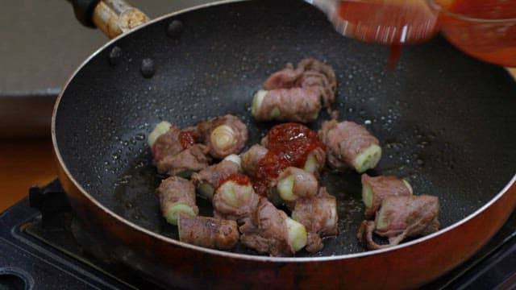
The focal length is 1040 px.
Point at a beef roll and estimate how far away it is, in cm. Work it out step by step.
Location: (296, 93)
Opposite edges: (251, 112), (334, 76)
Span in pixels = √((334 − 251)² + (112 − 76)²) = 90 px
Real span ≈ 5.7 cm
Depth = focal length × real span ÷ span in pixels = 1040 × 5.7 ÷ 90 = 65.9 cm
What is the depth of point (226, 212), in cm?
57.8
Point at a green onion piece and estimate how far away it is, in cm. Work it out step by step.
Location: (296, 234)
Opposite edges: (289, 217), (301, 248)
Span in pixels = √((301 − 289)² + (248 − 217)²) = 33 px
Real span ≈ 1.7 cm
Depth = focal length × real span ÷ span in pixels = 1040 × 1.7 ÷ 33 = 53.6 cm
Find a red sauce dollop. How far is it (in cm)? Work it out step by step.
Location: (285, 152)
Opposite edges: (254, 188), (307, 127)
Span in pixels = √((307 − 254)² + (188 − 127)²) = 81 px
Real span ≈ 4.7 cm
Depth = focal length × real span ÷ span in pixels = 1040 × 4.7 ÷ 81 = 60.3 cm
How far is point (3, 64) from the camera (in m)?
0.718
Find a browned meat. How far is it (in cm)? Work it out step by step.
Location: (401, 220)
Opposite edges: (357, 236), (438, 206)
Span in pixels = √((438 − 357)² + (236 − 206)²) = 86 px
Real span ≈ 4.7 cm
Depth = focal length × real span ÷ span in pixels = 1040 × 4.7 ÷ 86 = 56.8 cm
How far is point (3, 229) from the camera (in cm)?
56.8
